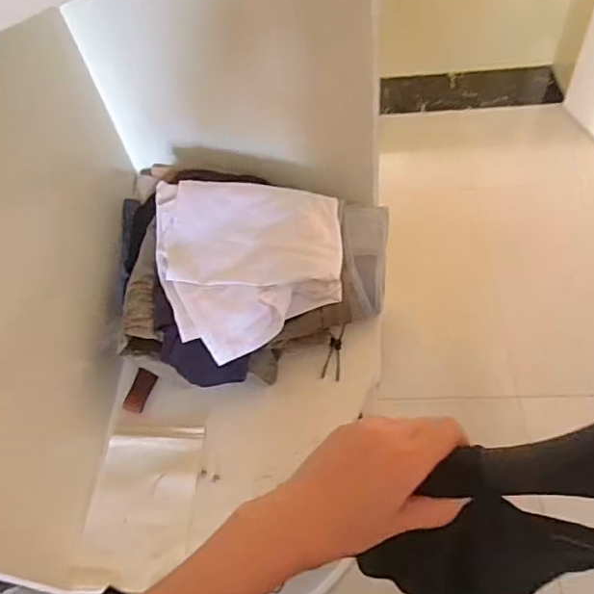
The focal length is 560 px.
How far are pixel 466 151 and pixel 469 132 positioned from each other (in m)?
0.076

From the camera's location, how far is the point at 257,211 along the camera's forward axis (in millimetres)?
801

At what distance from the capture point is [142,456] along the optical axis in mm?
774

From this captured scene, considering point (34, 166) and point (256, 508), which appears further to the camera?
point (34, 166)

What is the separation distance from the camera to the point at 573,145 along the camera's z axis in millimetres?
2103

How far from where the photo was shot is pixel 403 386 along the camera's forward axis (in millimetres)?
1611

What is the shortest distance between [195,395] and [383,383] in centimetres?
91.4

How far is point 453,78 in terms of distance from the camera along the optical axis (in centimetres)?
252.5

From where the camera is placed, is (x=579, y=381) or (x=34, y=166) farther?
(x=579, y=381)

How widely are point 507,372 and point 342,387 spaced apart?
974mm

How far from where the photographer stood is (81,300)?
810 millimetres

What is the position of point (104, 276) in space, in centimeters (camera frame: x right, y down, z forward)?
(-29.2, -3.2, 84.5)

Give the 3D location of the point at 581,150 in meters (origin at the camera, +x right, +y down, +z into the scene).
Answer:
(1.099, -0.567, 2.102)

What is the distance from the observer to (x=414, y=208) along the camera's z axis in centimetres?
232.6

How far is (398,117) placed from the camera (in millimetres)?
2286

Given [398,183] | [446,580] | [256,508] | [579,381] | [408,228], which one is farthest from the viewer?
[398,183]

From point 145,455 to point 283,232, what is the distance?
0.360m

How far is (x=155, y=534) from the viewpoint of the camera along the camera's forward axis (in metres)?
0.723

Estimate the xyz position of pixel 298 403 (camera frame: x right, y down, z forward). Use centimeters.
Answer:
(0.3, 15.1, 80.0)

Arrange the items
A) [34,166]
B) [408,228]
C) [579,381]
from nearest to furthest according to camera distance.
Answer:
[34,166], [579,381], [408,228]

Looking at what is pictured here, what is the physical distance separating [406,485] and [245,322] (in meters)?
0.418

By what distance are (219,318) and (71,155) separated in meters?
0.319
